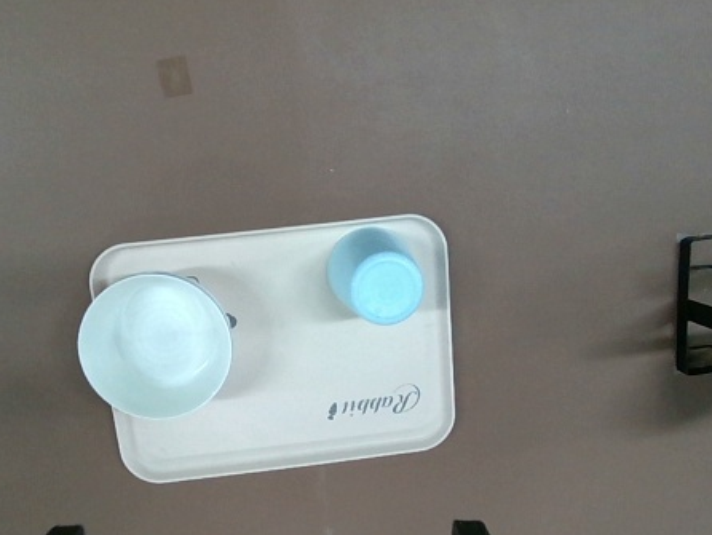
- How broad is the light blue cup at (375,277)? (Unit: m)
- 0.062m
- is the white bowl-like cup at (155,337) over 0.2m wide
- No
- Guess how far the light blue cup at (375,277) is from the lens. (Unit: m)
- 0.461m
